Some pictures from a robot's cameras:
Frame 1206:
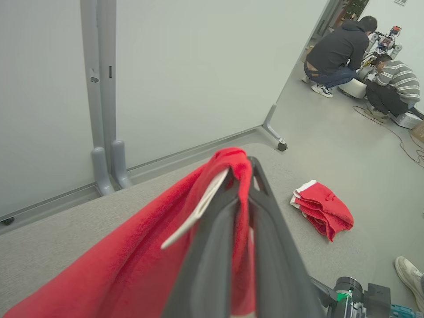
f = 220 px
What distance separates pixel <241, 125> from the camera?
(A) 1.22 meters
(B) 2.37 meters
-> A
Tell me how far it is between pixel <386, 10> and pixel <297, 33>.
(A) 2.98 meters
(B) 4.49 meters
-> A
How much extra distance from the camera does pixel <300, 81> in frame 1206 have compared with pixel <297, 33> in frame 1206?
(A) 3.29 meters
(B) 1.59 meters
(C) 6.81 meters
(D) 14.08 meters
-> B
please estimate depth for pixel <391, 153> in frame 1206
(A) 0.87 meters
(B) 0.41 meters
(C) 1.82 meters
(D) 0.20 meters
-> C
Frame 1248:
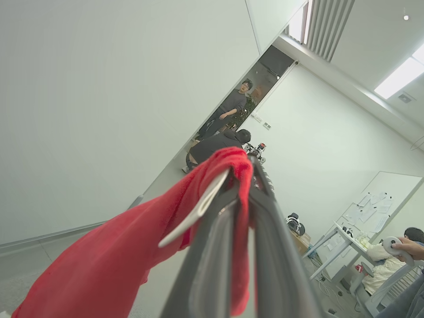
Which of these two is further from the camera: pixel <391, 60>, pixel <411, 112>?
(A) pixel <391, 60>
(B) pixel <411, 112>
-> B
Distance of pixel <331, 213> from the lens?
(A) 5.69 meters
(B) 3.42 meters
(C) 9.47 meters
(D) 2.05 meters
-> B
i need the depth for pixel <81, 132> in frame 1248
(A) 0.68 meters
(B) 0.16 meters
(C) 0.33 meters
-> A
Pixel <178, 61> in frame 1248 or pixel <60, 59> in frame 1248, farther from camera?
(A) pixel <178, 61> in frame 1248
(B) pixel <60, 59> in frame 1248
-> A
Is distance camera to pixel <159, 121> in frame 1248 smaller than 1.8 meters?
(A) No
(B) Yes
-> B
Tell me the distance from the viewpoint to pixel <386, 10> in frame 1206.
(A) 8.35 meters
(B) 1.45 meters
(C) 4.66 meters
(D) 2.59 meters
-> D
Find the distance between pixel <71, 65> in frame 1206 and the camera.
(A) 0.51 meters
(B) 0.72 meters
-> A
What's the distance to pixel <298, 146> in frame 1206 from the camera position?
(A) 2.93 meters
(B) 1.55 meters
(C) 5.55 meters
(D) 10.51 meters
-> B
